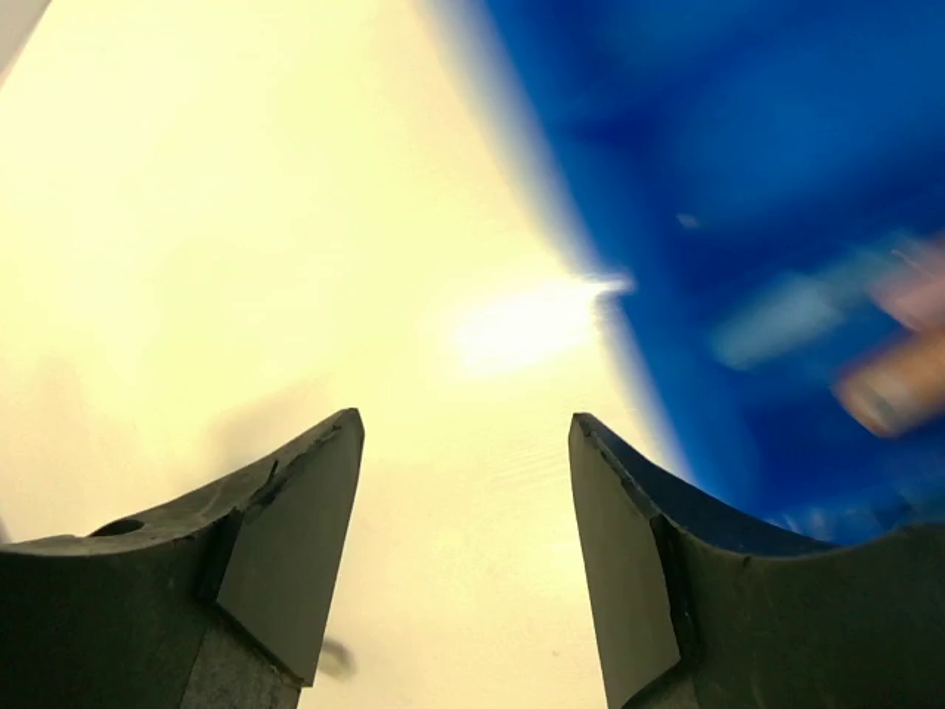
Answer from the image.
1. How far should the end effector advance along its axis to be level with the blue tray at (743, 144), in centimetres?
14.1 cm
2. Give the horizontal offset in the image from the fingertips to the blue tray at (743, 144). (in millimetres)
113 mm to the right
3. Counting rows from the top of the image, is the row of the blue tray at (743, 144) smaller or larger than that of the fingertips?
smaller
